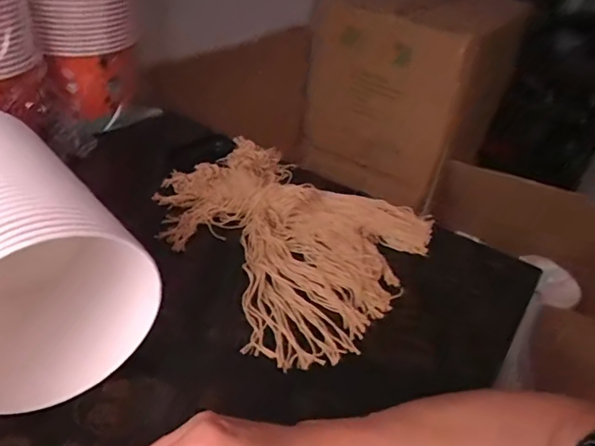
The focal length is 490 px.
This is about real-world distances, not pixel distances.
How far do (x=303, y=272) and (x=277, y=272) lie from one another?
31mm

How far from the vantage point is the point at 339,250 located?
59.7 centimetres

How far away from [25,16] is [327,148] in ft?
3.71

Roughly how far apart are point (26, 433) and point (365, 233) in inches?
16.57

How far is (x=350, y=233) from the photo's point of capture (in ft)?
2.05

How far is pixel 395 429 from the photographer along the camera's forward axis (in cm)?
36.2

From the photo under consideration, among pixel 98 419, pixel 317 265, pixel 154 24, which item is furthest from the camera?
pixel 154 24

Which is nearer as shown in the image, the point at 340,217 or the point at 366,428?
the point at 366,428

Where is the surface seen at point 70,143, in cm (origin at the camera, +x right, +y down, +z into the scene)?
(-34.6, -12.1, 74.4)

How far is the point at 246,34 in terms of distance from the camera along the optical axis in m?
1.21

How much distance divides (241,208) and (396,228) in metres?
0.20

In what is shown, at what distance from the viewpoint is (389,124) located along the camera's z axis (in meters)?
1.45

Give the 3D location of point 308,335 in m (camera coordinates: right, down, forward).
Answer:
(0.011, 0.113, 0.492)

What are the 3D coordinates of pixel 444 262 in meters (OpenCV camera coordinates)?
(0.187, 0.050, 0.618)

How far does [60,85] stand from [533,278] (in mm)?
721

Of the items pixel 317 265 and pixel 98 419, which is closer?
pixel 98 419

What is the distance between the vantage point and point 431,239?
62.4 cm

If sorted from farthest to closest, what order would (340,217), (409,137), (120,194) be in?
(409,137), (120,194), (340,217)

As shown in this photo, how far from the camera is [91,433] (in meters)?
0.39

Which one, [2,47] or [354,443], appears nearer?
[354,443]

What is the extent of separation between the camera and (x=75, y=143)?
746 mm

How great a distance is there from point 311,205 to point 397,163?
0.97 meters

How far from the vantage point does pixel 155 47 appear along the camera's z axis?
1217mm
